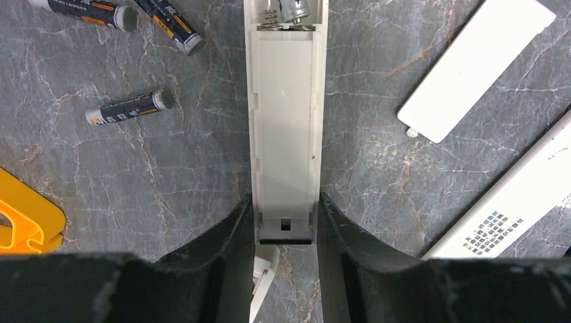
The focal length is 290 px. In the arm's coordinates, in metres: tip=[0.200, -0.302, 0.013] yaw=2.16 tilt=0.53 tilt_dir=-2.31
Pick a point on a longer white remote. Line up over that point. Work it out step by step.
Longer white remote: pixel (512, 208)
Spot straight below the gripper: (286, 198)
Offset right in the picture ≈ 0.107 m
Offset up in the picture ≈ 0.000 m
Picture right, in the arm's axes = (cos(yaw), sin(yaw)) = (cos(2.16), sin(2.16)) = (-0.556, 0.831)
Picture up, in the arm's axes = (-sin(yaw), cos(yaw)) = (-0.831, -0.556)
Move = offset right · picture right + offset up · picture up = 0.107 · (-0.556, 0.831) + 0.000 · (-0.831, -0.556) = (-0.059, 0.089) m
Goal = tip + move = (0.200, -0.302) + (-0.059, 0.089) = (0.141, -0.213) m
Length of the move = √((-0.059)² + 0.089²) = 0.107 m
Lined up already (within 0.02 m)? 0.107 ≥ 0.02, so no
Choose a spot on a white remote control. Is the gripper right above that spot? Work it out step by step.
White remote control: pixel (286, 121)
Spot straight below the gripper: (286, 198)
Offset right in the picture ≈ 0.004 m
Offset up in the picture ≈ 0.045 m
Picture right, in the arm's axes = (cos(yaw), sin(yaw)) = (cos(2.16), sin(2.16)) = (-0.556, 0.831)
Picture up, in the arm's axes = (-sin(yaw), cos(yaw)) = (-0.831, -0.556)
Move = offset right · picture right + offset up · picture up = 0.004 · (-0.556, 0.831) + 0.045 · (-0.831, -0.556) = (-0.040, -0.022) m
Goal = tip + move = (0.200, -0.302) + (-0.040, -0.022) = (0.160, -0.324) m
Length of the move = √((-0.040)² + (-0.022)²) = 0.046 m
Lined up (within 0.02 m)? 0.046 ≥ 0.02, so no
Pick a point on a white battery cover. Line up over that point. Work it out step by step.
White battery cover: pixel (475, 67)
Spot straight below the gripper: (286, 198)
Offset right in the picture ≈ 0.077 m
Offset up in the picture ≈ 0.064 m
Picture right, in the arm's axes = (cos(yaw), sin(yaw)) = (cos(2.16), sin(2.16)) = (-0.556, 0.831)
Picture up, in the arm's axes = (-sin(yaw), cos(yaw)) = (-0.831, -0.556)
Move = offset right · picture right + offset up · picture up = 0.077 · (-0.556, 0.831) + 0.064 · (-0.831, -0.556) = (-0.096, 0.028) m
Goal = tip + move = (0.200, -0.302) + (-0.096, 0.028) = (0.104, -0.274) m
Length of the move = √((-0.096)² + 0.028²) = 0.100 m
Lined up already (within 0.02 m)? 0.100 ≥ 0.02, so no
